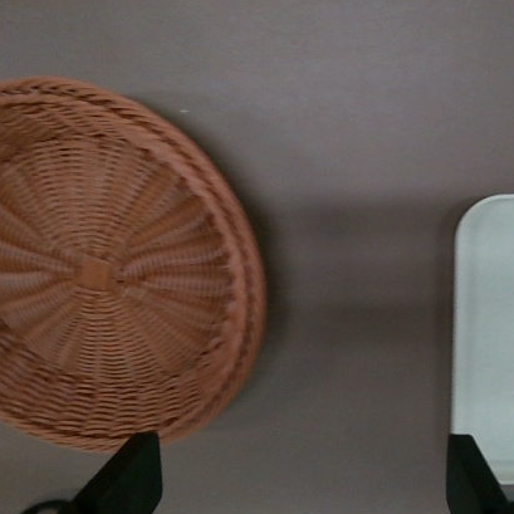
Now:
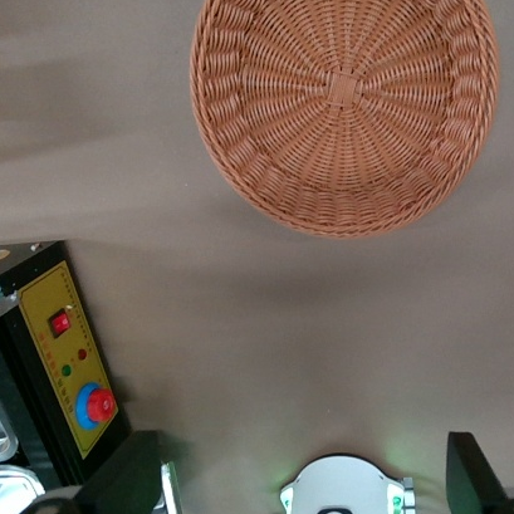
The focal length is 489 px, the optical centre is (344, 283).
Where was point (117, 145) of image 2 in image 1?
out of view
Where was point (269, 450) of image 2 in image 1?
out of view
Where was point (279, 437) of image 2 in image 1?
out of view
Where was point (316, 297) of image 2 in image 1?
hidden
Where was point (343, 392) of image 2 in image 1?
out of view
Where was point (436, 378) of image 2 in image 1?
out of view
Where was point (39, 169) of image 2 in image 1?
out of view
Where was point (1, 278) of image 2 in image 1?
out of view
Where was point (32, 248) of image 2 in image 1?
out of view
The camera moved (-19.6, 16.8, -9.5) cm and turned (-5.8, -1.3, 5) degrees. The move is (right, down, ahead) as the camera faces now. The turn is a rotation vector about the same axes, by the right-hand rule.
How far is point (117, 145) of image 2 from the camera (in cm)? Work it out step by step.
In image 1: out of view, so can't triangulate
Depth by eye ~ 55.0 cm
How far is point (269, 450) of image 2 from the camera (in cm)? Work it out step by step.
In image 1: out of view, so can't triangulate
Depth by eye ~ 72.4 cm
